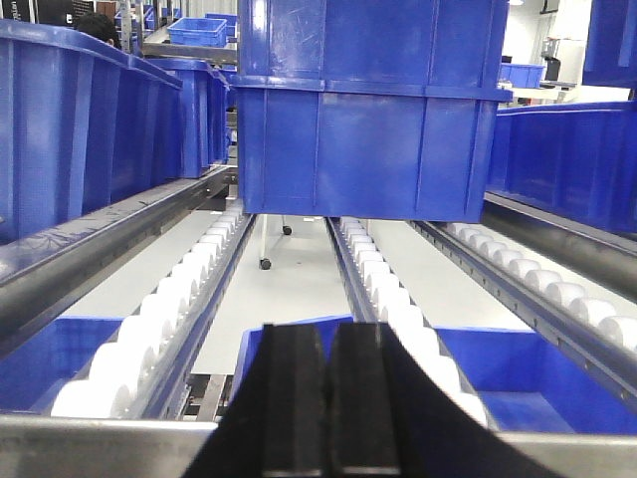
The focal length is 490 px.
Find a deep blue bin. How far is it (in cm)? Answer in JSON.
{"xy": [361, 126], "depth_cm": 61.9}
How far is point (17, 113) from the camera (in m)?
0.39
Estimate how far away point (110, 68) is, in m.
0.49
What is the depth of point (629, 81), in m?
0.64
